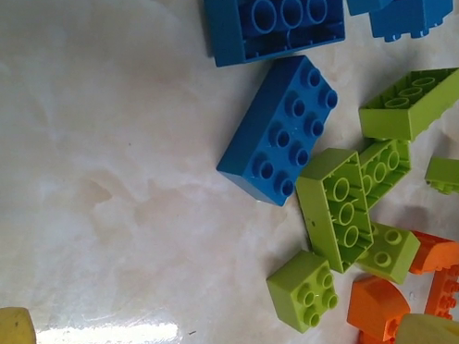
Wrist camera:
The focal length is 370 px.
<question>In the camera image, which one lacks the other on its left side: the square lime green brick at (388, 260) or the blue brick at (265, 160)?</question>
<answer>The blue brick</answer>
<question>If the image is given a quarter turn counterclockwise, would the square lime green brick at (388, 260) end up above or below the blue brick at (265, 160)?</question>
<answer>Above</answer>
